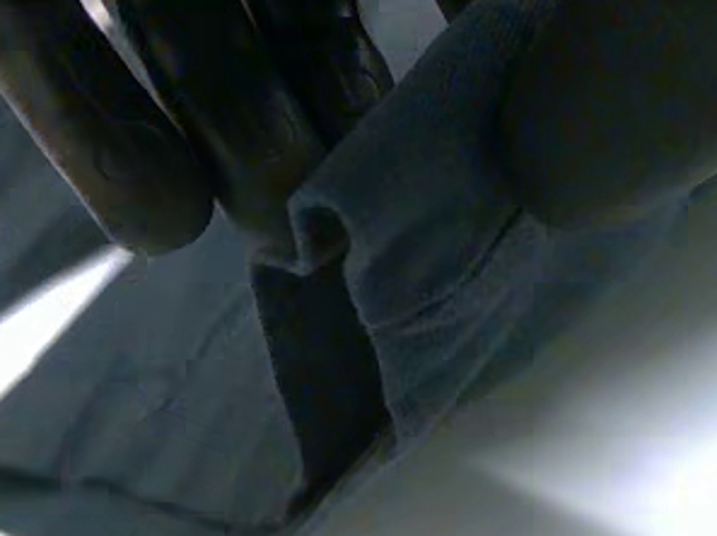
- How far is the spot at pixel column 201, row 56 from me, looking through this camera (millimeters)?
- 122mm
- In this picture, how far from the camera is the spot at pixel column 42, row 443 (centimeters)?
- 29.2cm
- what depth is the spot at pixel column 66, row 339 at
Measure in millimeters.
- 333mm
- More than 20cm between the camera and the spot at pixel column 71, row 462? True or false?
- True
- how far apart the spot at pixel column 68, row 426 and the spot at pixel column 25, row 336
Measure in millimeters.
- 74mm
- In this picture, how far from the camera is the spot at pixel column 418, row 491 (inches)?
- 8.4in
